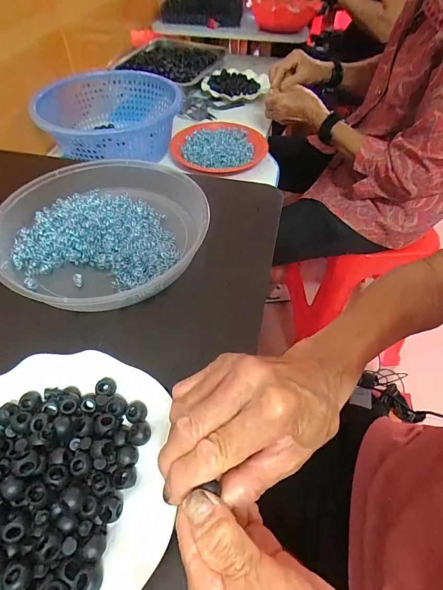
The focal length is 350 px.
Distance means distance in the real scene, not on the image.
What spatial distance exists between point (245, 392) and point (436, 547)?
20.4 cm

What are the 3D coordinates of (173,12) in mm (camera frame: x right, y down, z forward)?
(-166, -971, 1190)

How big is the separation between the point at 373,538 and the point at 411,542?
47mm

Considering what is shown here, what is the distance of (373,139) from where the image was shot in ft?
2.124

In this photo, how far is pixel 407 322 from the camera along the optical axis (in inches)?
12.57

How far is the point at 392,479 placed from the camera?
1.149ft

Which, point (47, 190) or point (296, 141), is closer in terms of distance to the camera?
point (47, 190)

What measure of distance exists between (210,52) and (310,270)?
767 millimetres

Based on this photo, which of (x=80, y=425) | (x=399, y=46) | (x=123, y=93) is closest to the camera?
(x=80, y=425)

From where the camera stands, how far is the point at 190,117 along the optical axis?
833 millimetres

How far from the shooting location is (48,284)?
1.194ft

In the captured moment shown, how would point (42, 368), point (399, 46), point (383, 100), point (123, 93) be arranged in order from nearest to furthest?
point (42, 368) → point (399, 46) → point (383, 100) → point (123, 93)

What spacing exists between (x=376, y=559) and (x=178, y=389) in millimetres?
242

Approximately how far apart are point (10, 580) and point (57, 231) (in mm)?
321

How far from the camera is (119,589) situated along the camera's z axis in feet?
0.648

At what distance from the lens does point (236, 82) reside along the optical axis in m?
0.937

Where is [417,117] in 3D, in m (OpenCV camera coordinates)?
(0.317, -0.288, 0.562)

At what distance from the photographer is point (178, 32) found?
3.443ft

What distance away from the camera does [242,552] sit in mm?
167

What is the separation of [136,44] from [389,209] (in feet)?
4.214

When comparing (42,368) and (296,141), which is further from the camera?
(296,141)

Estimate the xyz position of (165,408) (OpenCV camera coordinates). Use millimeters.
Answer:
(-42, 85, 260)

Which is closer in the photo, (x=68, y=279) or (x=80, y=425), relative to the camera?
(x=80, y=425)
